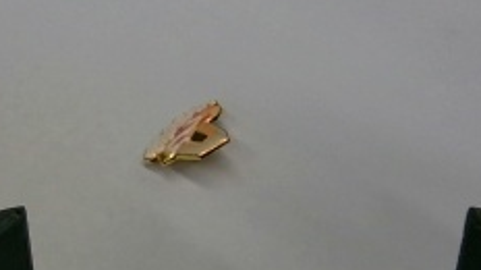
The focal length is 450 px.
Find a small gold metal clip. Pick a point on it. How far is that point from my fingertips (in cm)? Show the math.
Where the fingertips would meet: at (235, 227), depth ≈ 11.2 cm
Small gold metal clip: at (193, 136), depth ≈ 16.8 cm
Forward = object depth − fingertip depth = 16.8 − 11.2 = 5.6 cm
Right of the fingertips ≈ -1.1 cm
Down from the fingertips ≈ -3.0 cm
Total distance = √(forward² + right² + down²) = √(5.6² + (-1.1)² + (-3.0)²) = 6.4 cm
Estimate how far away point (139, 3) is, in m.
0.22
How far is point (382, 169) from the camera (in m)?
0.17
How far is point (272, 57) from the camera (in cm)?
20.1
